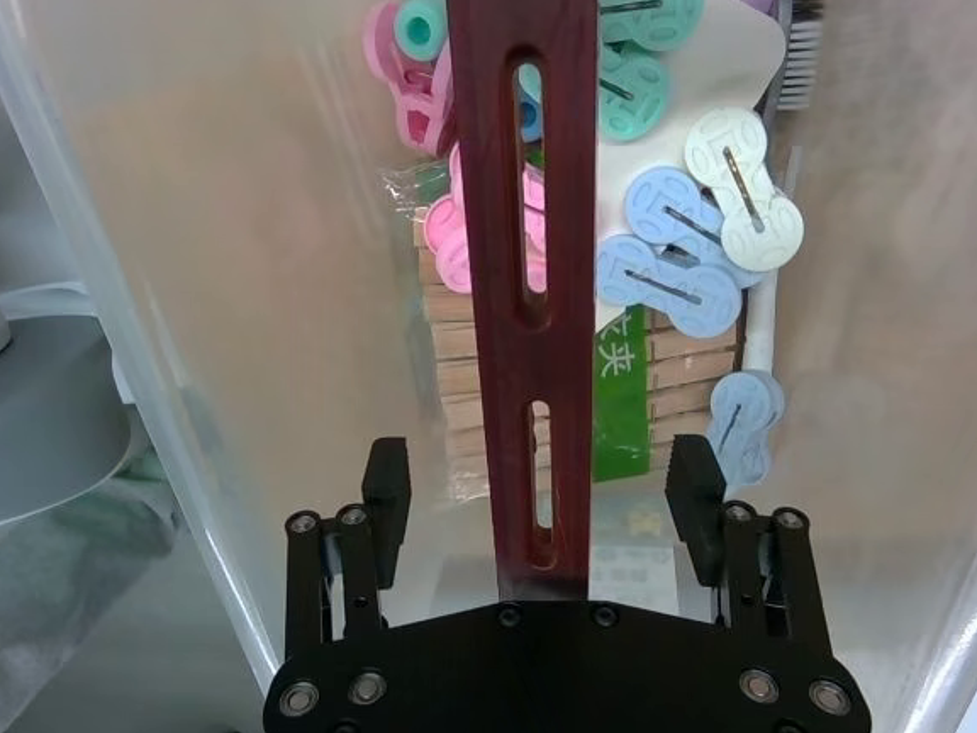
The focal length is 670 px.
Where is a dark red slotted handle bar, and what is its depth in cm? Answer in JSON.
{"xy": [502, 24], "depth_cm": 7.9}
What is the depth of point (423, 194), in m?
0.235
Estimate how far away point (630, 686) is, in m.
0.110
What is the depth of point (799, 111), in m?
0.225
